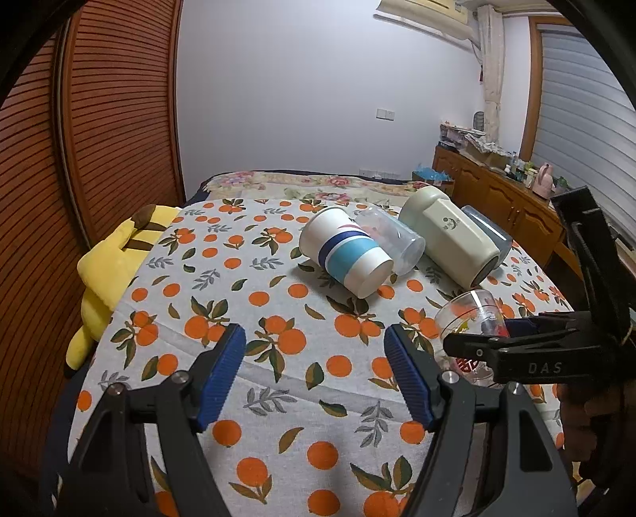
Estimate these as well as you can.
farther from camera (the yellow plush toy at pixel (107,271) vs the orange-print cloth at pixel (278,302))	the yellow plush toy
closest to lens, the spot at pixel (467,434) or the spot at pixel (404,449)	the spot at pixel (467,434)
distance camera to the spot at pixel (173,205)	40.9 inches
